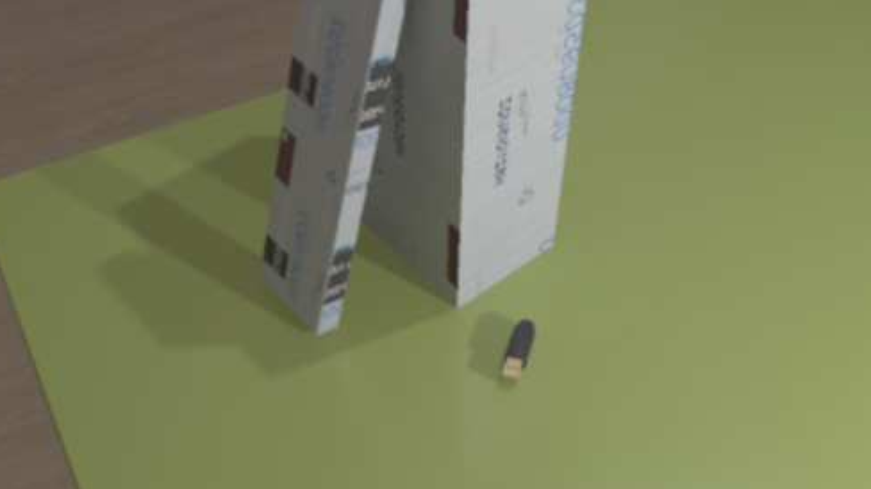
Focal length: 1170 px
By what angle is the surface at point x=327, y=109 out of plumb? 15°
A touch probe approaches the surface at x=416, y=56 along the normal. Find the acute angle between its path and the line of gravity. 90°
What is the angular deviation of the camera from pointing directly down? 41°
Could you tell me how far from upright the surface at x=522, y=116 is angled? 0°
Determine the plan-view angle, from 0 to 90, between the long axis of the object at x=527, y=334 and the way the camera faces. 16°
